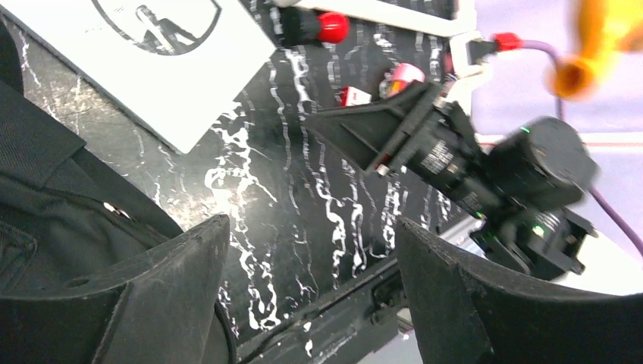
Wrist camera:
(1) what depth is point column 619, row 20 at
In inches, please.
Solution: About 6.2 inches
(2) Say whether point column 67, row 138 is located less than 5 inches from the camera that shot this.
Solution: No
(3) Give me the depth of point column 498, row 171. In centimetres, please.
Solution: About 28.2 centimetres
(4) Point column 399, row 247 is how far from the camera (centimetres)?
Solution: About 14.3 centimetres
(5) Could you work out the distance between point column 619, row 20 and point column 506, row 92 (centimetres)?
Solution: About 53.4 centimetres
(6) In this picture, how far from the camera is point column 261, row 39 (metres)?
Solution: About 0.345 metres
